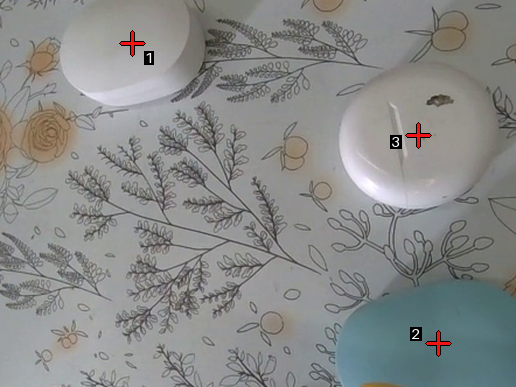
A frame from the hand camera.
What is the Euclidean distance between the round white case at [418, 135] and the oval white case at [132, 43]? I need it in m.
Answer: 0.111 m
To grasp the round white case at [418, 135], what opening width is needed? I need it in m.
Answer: 0.049 m
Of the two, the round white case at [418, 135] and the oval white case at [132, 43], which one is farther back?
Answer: the oval white case
